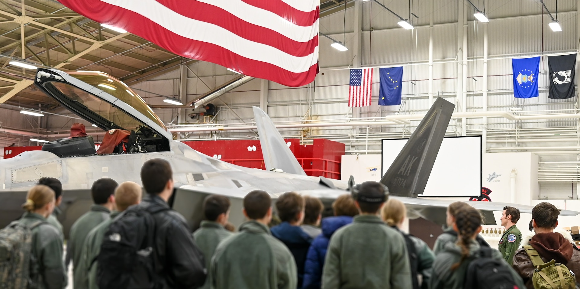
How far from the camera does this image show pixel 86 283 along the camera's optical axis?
3908 millimetres

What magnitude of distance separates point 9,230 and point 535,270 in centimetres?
571

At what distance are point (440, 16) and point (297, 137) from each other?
10.5 metres

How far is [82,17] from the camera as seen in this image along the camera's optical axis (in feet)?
75.1

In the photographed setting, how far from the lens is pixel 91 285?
372 centimetres

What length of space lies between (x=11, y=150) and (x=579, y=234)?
97.3 ft

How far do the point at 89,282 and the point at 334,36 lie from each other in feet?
88.4

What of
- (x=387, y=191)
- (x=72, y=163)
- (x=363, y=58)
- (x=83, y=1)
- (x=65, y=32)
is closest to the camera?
(x=387, y=191)

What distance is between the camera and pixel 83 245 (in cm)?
401

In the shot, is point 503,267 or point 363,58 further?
point 363,58

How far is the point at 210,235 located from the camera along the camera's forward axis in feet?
12.8

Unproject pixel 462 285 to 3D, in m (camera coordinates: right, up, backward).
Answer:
(1.23, -1.00, -3.57)

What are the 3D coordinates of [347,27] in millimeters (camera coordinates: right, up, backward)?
(3356, 6809, -29047)

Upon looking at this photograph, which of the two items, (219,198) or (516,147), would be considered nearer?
(219,198)

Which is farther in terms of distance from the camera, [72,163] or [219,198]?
[72,163]

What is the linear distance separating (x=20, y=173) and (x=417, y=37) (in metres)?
24.1

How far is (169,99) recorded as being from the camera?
30.5 meters

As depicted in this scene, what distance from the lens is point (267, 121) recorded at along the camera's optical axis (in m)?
10.9

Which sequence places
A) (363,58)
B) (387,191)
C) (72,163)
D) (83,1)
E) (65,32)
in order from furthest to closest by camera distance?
(363,58), (65,32), (83,1), (72,163), (387,191)

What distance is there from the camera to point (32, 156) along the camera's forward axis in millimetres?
6301

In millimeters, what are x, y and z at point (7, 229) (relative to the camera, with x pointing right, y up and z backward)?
(-2078, -628, -3682)

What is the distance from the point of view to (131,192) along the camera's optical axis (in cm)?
393

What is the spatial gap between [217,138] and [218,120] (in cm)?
178
